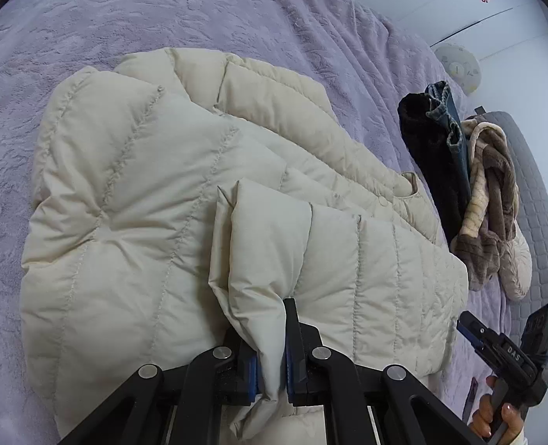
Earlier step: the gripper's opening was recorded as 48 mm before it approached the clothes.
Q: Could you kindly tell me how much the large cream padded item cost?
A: Can't tell from the photo
Q: How far back from the lens is the spot at pixel (205, 328) in centimetres?
A: 9.5
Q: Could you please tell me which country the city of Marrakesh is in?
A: Marrakesh is in Morocco.
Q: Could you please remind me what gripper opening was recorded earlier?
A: 48 mm
Q: Note to self: check how much farther the spot at pixel (296, 56) is from the camera than the cream puffer jacket at (145, 227). I need it in centimetres.
A: 16.3
Q: Depth of the spot at pixel (141, 77) from the viewer in centimetres?
A: 9.1
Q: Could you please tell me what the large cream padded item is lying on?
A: A grey fabric surface
Q: I need to know: is the spot at pixel (215, 140) over 5cm from the camera? Answer yes or no.
A: yes
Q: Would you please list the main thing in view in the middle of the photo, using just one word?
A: Jacket
